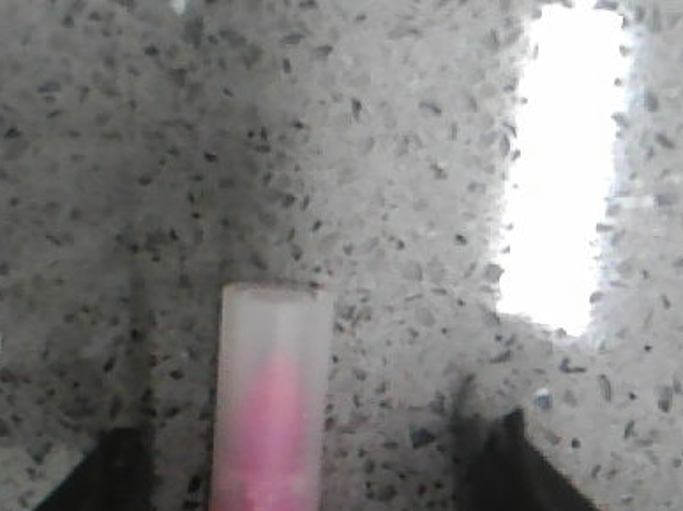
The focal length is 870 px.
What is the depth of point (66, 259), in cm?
12.7
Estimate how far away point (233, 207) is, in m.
0.125
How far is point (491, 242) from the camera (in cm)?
12.4
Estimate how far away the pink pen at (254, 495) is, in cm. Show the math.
Physical size ≈ 1.5 cm
Edges: (210, 493), (316, 500)
Size in pixels = √((316 − 210)² + (500 − 493)²) = 106 px
Distance from the camera = focal length × physical size ÷ size in pixels = 870 × 1.5 ÷ 106 = 12.3 cm
